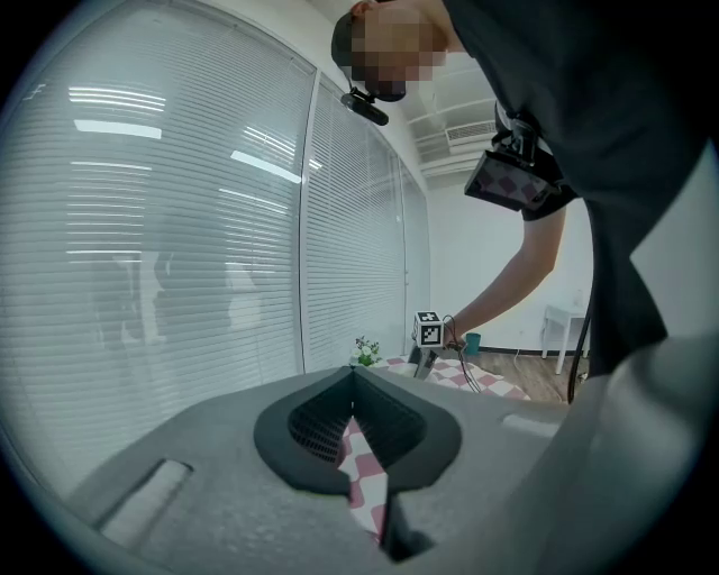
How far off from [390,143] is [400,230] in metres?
0.88

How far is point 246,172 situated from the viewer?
41.2cm

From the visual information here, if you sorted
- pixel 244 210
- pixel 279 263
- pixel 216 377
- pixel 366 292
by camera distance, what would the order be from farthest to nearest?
pixel 366 292 → pixel 279 263 → pixel 244 210 → pixel 216 377

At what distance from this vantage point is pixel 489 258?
1.99 metres

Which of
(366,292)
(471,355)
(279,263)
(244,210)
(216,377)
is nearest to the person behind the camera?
(216,377)

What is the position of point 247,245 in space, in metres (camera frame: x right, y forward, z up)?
(-0.321, 0.440, 0.118)

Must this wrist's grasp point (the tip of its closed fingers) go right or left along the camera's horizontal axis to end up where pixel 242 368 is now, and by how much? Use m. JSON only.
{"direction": "left", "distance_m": 0.344}

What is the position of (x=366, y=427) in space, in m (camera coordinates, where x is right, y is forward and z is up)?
(0.006, 0.083, -0.084)

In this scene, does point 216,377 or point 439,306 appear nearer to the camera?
point 216,377

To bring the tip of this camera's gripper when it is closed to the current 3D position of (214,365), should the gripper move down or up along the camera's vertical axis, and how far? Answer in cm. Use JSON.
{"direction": "down", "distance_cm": 16.1}

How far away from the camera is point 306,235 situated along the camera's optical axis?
1.975ft

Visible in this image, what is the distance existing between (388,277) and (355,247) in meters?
0.42

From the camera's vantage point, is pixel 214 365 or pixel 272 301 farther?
pixel 272 301

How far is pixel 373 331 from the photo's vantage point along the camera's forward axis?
102.5 cm

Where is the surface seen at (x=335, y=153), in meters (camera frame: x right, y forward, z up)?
(-0.113, 0.744, 0.686)

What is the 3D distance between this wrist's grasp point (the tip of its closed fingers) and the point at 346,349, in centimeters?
74.9

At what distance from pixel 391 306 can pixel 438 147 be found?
8.994ft

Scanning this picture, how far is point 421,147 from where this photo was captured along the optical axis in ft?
7.33

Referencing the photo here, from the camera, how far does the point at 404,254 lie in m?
1.48

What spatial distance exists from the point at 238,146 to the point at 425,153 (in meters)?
2.94

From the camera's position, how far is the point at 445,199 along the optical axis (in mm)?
2325

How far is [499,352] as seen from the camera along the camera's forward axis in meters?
1.91

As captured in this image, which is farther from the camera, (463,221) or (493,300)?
(463,221)

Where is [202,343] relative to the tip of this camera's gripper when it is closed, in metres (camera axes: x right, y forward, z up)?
(-0.403, 0.222, -0.094)

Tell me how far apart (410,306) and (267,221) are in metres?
1.43

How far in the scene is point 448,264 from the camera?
2307mm

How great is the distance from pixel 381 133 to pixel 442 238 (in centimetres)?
172.2
